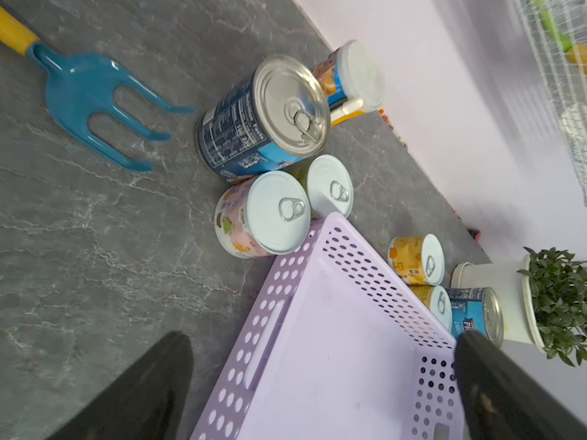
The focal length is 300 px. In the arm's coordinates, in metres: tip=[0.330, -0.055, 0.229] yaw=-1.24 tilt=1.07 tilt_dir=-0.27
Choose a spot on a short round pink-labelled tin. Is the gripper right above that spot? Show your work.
Short round pink-labelled tin: pixel (262, 214)
Where the gripper would land: (122, 313)
Offset right in the picture ≈ 0.082 m
Offset up in the picture ≈ 0.076 m
Picture right, in the arm's axes = (cos(yaw), sin(yaw)) = (cos(-1.24), sin(-1.24)) = (0.325, -0.946)
Picture up, in the arm's axes = (-sin(yaw), cos(yaw)) = (0.946, 0.325)
Move = offset right × picture right + offset up × picture up = 0.082 × (0.325, -0.946) + 0.076 × (0.946, 0.325) = (0.099, -0.053) m
Goal = tip + move = (0.330, -0.055) + (0.099, -0.053) = (0.429, -0.108) m
Length of the move = √(0.099² + (-0.053)²) = 0.112 m
Lined up (within 0.02 m)? 0.112 ≥ 0.02, so no
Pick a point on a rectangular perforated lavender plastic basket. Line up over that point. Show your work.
Rectangular perforated lavender plastic basket: pixel (339, 372)
Where the gripper would land: (122, 313)
Offset right in the picture ≈ 0.247 m
Offset up in the picture ≈ -0.075 m
Picture right, in the arm's axes = (cos(yaw), sin(yaw)) = (cos(-1.24), sin(-1.24)) = (0.325, -0.946)
Picture up, in the arm's axes = (-sin(yaw), cos(yaw)) = (0.946, 0.325)
Move = offset right × picture right + offset up × picture up = 0.247 × (0.325, -0.946) + (-0.075) × (0.946, 0.325) = (0.009, -0.258) m
Goal = tip + move = (0.330, -0.055) + (0.009, -0.258) = (0.339, -0.313) m
Length of the move = √(0.009² + (-0.258)²) = 0.258 m
Lined up already (within 0.02 m)? 0.258 ≥ 0.02, so no
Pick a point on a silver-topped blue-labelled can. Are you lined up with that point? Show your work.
Silver-topped blue-labelled can: pixel (265, 126)
Where the gripper would land: (122, 313)
Offset right in the picture ≈ 0.048 m
Offset up in the picture ≈ 0.130 m
Picture right, in the arm's axes = (cos(yaw), sin(yaw)) = (cos(-1.24), sin(-1.24)) = (0.325, -0.946)
Picture up, in the arm's axes = (-sin(yaw), cos(yaw)) = (0.946, 0.325)
Move = offset right × picture right + offset up × picture up = 0.048 × (0.325, -0.946) + 0.130 × (0.946, 0.325) = (0.139, -0.003) m
Goal = tip + move = (0.330, -0.055) + (0.139, -0.003) = (0.469, -0.058) m
Length of the move = √(0.139² + (-0.003)²) = 0.139 m
Lined up (within 0.02 m)? 0.139 ≥ 0.02, so no
